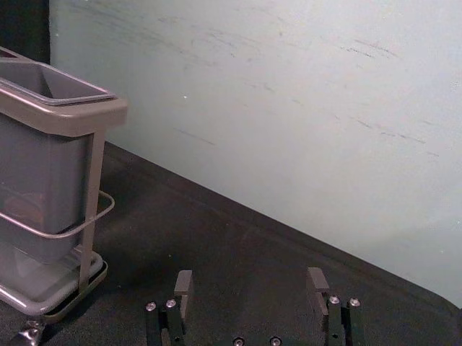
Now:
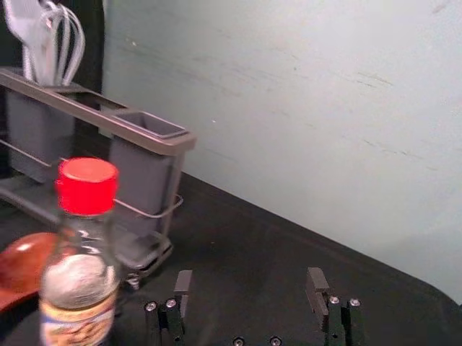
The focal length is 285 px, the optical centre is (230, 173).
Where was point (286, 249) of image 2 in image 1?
[268, 259]
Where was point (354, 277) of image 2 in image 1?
[353, 293]
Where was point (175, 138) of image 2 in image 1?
[83, 106]
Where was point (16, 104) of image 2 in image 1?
out of view
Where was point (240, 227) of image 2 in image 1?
[209, 230]
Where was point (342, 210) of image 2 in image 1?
[330, 200]
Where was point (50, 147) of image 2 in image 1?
out of view
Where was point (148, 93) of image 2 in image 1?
[106, 61]
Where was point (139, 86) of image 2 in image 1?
[95, 53]
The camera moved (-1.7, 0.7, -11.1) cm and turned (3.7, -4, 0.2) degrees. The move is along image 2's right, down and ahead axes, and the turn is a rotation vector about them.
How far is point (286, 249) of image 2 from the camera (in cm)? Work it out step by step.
Same point in image 1: (268, 259)
Lens distortion: small
Corrected for the turn = (268, 259) rotated by (-3.7, 4, -0.2) degrees = (290, 281)
Parallax in y = 281 - 249 = 32 px
Pixels from centre = 281 - 173 = 108 px
Depth = (focal length * move down - pixels from centre * move ahead) / parallax = (285 * 0.7 - 108 * (-11.1)) / 32 = (199.5 - (-1198.8)) / 32 = 1398.3 / 32 = 43.7 cm
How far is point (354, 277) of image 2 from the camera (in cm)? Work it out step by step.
Same point in image 1: (353, 293)
Lens distortion: small
Corrected for the turn = (353, 293) rotated by (-3.7, 4, -0.2) degrees = (382, 319)
Parallax in y = 319 - 277 = 42 px
Pixels from centre = 319 - 173 = 146 px
Depth = (focal length * move down - pixels from centre * move ahead) / parallax = (285 * 0.7 - 146 * (-11.1)) / 42 = (199.5 - (-1620.6)) / 42 = 1820.1 / 42 = 43.3 cm
